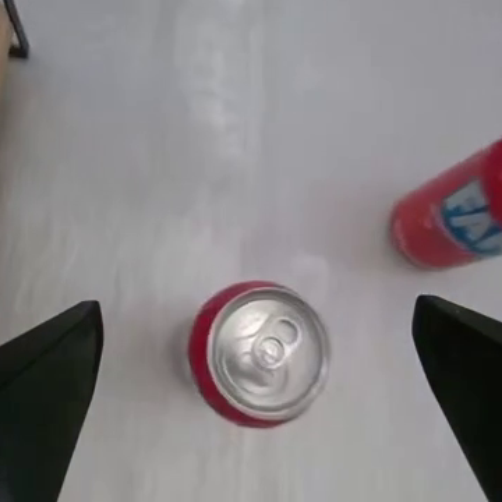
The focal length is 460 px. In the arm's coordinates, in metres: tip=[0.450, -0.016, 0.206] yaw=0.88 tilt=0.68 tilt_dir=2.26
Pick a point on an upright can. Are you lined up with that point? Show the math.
Upright can: at (258, 352)
Going straight down, the gripper lands at: (206, 356)
Gap right in the image ≈ 0.023 m
Gap up in the image ≈ 0.002 m
Image right, in the arm's axes = (cos(yaw), sin(yaw)) = (cos(0.88), sin(0.88)) = (0.637, 0.771)
Image up, in the arm's axes = (-sin(yaw), cos(yaw)) = (-0.771, 0.637)
Move = gap right · image right + gap up · image up = 0.023 · (0.637, 0.771) + 0.002 · (-0.771, 0.637) = (0.013, 0.019) m
Goal = tip + move = (0.450, -0.016) + (0.013, 0.019) = (0.463, 0.003) m
Distance to move = √(0.013² + 0.019²) = 0.023 m
Lined up (within 0.02 m)? 0.023 ≥ 0.02, so no
